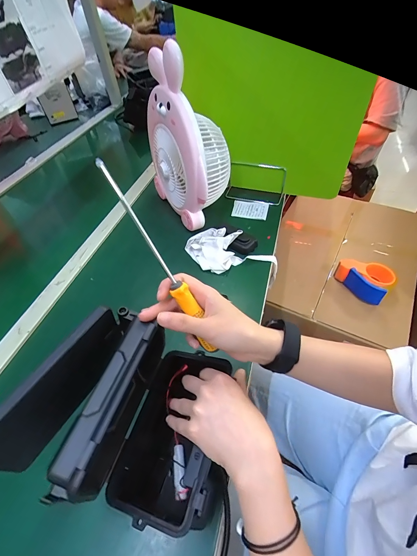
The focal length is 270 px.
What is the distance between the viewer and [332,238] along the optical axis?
34.56 inches

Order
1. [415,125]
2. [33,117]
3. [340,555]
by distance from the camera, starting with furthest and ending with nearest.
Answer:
[415,125]
[33,117]
[340,555]

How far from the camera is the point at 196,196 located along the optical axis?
57.1 cm

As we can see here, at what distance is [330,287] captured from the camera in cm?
74.3

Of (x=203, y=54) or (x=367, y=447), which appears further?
(x=203, y=54)

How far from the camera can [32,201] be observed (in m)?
1.26

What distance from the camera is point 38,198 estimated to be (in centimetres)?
127.4

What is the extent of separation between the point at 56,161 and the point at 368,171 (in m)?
1.33

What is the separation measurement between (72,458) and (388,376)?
35.3 centimetres

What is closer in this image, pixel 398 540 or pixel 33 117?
pixel 398 540

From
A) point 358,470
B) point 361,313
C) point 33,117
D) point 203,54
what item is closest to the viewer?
point 358,470

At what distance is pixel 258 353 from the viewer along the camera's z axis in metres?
0.31

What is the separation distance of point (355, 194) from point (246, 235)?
0.81 meters

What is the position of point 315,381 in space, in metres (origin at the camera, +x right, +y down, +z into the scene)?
(0.135, 0.131, 0.345)

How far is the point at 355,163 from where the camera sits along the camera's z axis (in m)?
1.06

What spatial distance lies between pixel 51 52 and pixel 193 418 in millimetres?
647

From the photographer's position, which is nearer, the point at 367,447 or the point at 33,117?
the point at 367,447

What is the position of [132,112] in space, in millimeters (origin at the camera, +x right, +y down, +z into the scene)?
(-292, -637, 1056)

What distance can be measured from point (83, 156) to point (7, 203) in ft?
1.29

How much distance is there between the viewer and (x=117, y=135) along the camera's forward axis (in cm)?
141.2

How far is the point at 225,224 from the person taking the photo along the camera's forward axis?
2.184ft

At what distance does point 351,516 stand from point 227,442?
0.30m

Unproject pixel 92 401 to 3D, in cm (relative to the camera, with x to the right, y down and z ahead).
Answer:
(-10.8, 11.5, 25.5)
